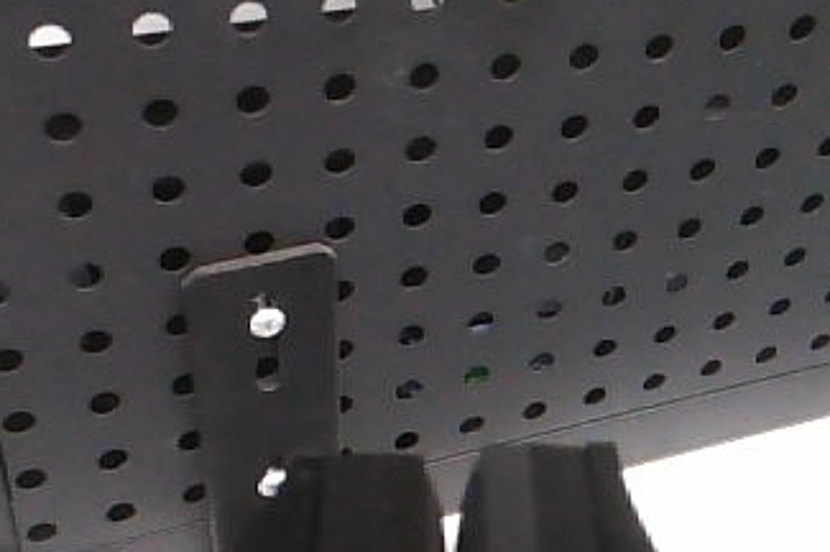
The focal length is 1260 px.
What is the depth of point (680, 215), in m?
0.28
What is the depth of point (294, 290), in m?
0.25
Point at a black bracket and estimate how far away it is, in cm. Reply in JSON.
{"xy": [261, 320], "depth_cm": 24.6}
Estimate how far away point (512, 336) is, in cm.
27.9
